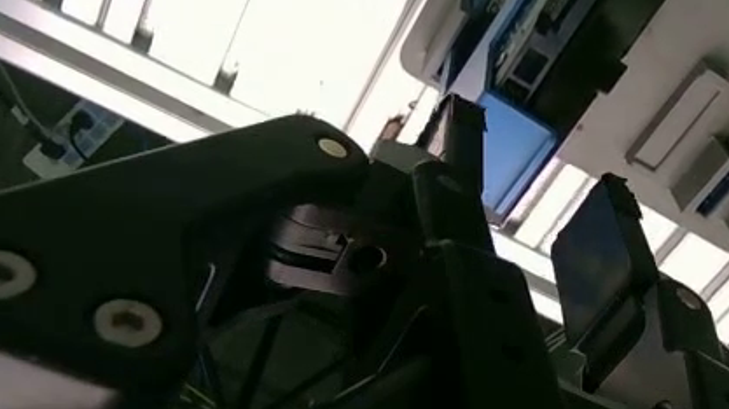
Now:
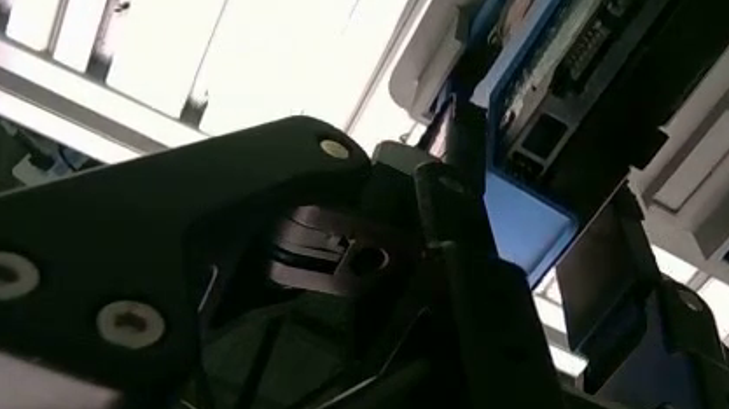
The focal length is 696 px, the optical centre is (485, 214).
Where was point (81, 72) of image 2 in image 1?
[127, 44]
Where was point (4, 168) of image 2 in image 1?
[14, 157]
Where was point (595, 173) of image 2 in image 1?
[572, 97]
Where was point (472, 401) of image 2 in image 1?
on the gripper
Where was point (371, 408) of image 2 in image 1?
on the gripper
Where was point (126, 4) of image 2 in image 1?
out of view
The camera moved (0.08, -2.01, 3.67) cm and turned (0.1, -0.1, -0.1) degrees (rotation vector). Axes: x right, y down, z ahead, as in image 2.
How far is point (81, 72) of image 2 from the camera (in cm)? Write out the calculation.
Match in image 1: (127, 44)
Lens distortion: small
Corrected for the turn = (127, 44) rotated by (-0.1, 0.1, 0.1) degrees = (129, 45)
Shift in x = 129 − 81 = 48 px
Pixels from centre = 129 − 485 = -356 px
Depth = (focal length × move right − pixels from centre × move ahead) ÷ shift = (696 × 0.08 − (-356) × 3.67) ÷ 48 = (55.68 − (-1306.52)) ÷ 48 = 1362.2 ÷ 48 = 28.4 cm
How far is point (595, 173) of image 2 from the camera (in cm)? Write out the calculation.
Match in image 1: (572, 97)
Lens distortion: small
Corrected for the turn = (572, 97) rotated by (-0.1, 0.1, 0.1) degrees = (573, 98)
Shift in y = 98 − 173 = -75 px
Pixels from centre = 98 − 214 = -116 px
Depth = (focal length × move down − pixels from centre × move ahead) ÷ shift = (696 × (-2.01) − (-116) × 3.67) ÷ (-75) = (-1398.96 − (-425.72)) ÷ (-75) = -973.24 ÷ (-75) = 13.0 cm
